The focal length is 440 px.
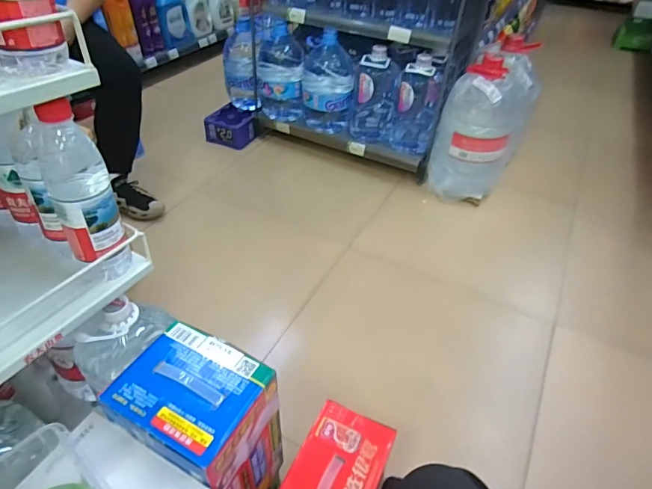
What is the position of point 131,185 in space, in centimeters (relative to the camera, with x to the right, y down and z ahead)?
(-65.8, -20.1, 147.8)

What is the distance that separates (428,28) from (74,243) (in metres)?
1.342

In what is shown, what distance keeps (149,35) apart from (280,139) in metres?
1.082

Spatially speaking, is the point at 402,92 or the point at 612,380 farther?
the point at 402,92

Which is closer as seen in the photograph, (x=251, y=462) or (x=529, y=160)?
(x=251, y=462)

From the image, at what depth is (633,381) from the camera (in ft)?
3.532

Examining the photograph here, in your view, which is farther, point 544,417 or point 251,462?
point 544,417

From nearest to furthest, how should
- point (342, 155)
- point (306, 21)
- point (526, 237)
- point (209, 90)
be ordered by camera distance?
point (526, 237)
point (306, 21)
point (342, 155)
point (209, 90)

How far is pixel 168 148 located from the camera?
1862 millimetres

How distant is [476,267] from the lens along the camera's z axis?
134.8cm

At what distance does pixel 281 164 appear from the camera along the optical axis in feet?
5.851

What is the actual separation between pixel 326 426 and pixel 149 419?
0.307 metres

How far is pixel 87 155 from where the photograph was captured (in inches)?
18.89

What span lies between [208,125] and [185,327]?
1429 millimetres

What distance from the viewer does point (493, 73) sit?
1.394 meters

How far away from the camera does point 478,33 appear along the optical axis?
1.624 meters

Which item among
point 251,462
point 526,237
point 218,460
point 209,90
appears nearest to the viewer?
point 218,460

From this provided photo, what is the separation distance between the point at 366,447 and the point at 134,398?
1.195 ft

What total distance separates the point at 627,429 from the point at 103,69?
173.6 centimetres

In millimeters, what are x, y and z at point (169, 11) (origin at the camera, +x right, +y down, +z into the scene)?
(-864, -1285, 2414)

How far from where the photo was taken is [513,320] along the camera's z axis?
122.5cm

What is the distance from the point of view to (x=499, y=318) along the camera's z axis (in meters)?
1.231

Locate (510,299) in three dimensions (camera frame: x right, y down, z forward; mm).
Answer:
(533, 159, 1266)
